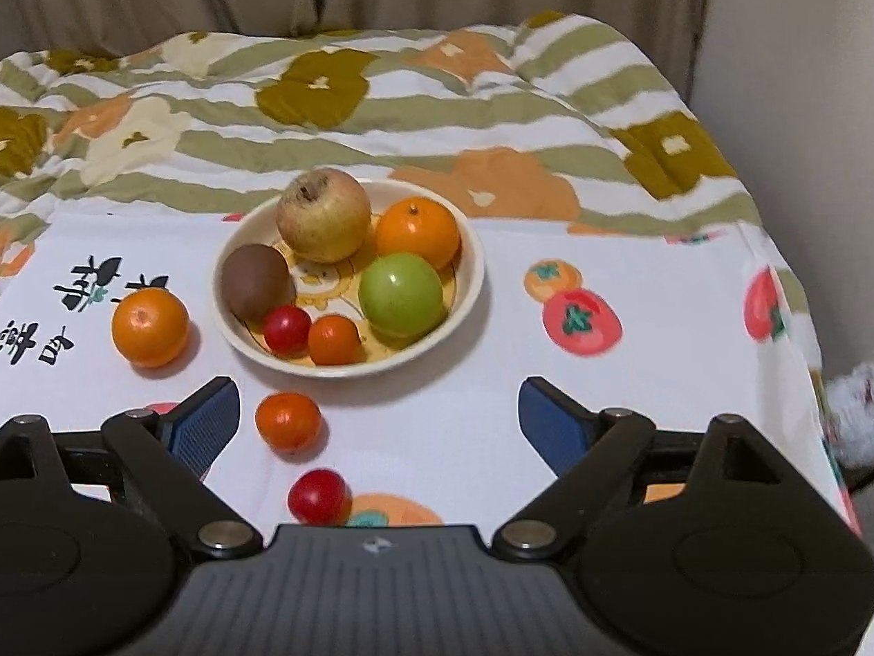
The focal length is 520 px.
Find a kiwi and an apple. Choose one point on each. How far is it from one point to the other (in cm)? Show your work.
Kiwi: at (257, 284), depth ~ 35.5 cm
Apple: at (323, 216), depth ~ 36.6 cm
Offset across the image ~ 6.6 cm
Depth offset = 36.6 - 35.5 = 1.1 cm
Straight-line distance = sqrt(offset across the image**2 + depth offset**2) = sqrt(6.6**2 + 1.1**2) = 6.7 cm
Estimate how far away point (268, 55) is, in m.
1.143
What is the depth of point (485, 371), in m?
0.331
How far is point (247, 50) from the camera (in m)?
1.172
